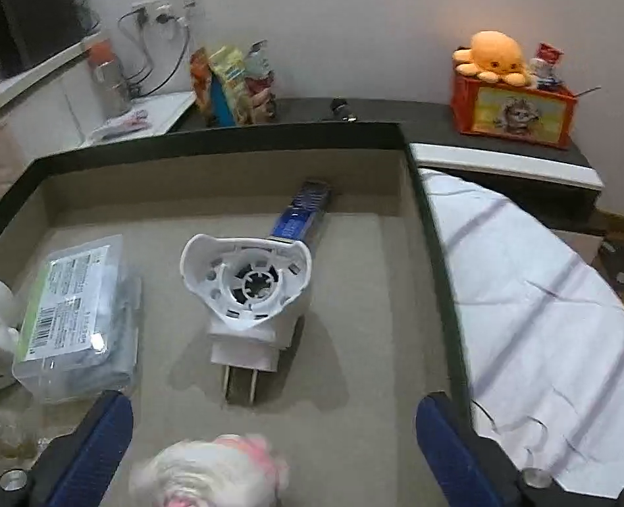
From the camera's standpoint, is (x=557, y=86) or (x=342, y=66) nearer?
(x=557, y=86)

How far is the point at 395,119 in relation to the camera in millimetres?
1060

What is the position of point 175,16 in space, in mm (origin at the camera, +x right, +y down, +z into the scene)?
(-396, -744, 1049)

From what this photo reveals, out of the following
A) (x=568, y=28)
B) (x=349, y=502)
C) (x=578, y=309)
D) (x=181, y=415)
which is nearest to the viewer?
(x=349, y=502)

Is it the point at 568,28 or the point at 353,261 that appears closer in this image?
the point at 353,261

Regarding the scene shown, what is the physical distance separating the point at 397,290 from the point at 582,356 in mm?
110

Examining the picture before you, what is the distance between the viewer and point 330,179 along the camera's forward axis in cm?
26.7

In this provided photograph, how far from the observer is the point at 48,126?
3.015ft

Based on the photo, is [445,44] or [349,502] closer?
[349,502]

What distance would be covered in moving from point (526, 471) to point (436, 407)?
3.3 cm

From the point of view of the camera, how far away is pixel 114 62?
1.091 m

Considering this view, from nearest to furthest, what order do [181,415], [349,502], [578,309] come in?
1. [349,502]
2. [181,415]
3. [578,309]

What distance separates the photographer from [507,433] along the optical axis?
152 millimetres

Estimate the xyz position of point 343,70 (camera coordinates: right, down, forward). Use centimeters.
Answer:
(10.3, -55.1, 113.2)

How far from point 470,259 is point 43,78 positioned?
1.159 metres

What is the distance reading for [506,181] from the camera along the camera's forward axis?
891 mm

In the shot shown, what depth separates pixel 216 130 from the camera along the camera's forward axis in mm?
253

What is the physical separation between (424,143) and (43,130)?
100.8cm

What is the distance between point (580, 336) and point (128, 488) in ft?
0.776

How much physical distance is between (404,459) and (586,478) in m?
0.089

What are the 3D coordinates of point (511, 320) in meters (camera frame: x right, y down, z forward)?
(0.106, 0.033, 0.195)

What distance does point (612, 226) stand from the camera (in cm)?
126.5

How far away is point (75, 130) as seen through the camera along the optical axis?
40.84 inches
